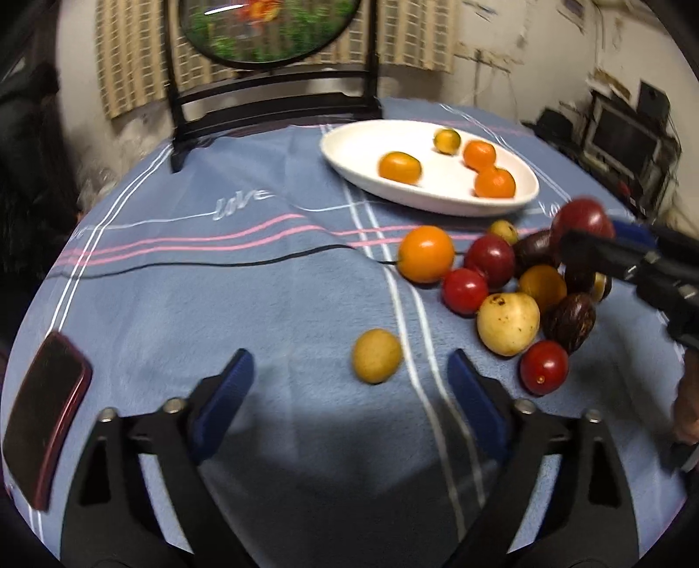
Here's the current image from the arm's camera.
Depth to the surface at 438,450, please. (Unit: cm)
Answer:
10.1
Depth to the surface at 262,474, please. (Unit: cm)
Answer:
9.3
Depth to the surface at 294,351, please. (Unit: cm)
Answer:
14.0
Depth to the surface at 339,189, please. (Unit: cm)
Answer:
25.0
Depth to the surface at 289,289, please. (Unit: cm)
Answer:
16.9
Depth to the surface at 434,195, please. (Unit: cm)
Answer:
18.6
